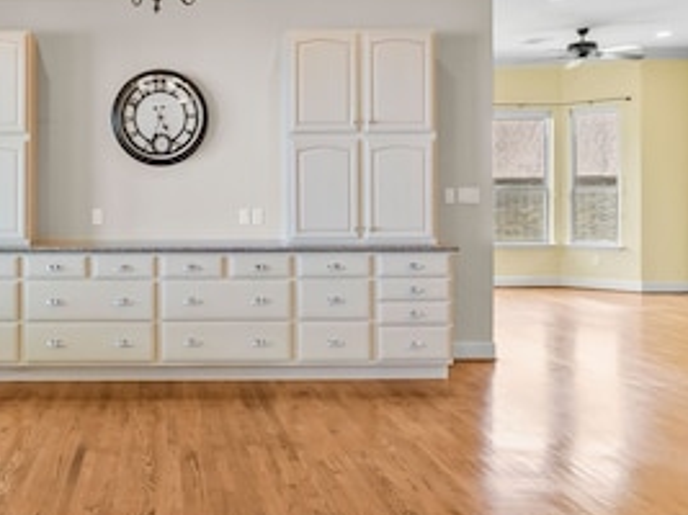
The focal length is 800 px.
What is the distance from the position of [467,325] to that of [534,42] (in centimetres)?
469

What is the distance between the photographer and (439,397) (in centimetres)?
519

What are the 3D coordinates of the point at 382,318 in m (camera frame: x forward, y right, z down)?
(5.44, 0.21, 0.38)

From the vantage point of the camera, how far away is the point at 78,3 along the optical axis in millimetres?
5378

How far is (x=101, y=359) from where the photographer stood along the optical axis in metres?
5.01

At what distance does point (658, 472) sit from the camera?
4012mm

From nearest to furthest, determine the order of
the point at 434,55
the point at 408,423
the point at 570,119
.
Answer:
the point at 408,423 → the point at 434,55 → the point at 570,119

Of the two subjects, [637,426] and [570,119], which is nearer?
[637,426]

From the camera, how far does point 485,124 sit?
20.2 feet

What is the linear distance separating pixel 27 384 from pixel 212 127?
2204 millimetres

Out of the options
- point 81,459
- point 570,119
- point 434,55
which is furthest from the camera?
point 570,119

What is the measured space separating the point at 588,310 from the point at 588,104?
9.92 ft

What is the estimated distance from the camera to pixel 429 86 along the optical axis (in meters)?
5.51

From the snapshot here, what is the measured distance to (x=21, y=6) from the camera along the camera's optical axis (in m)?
5.30

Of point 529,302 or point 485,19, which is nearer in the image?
point 485,19

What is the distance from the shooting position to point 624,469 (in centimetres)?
400

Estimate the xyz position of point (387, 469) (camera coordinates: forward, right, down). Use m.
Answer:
(3.79, 0.16, 0.94)

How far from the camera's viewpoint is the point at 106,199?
218 inches

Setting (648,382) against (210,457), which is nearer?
(210,457)

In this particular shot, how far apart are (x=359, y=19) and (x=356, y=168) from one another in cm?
119

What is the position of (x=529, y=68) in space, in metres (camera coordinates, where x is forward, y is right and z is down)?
(10.87, 2.27, -2.45)

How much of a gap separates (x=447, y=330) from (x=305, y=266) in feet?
3.34

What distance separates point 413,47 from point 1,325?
3.26 meters
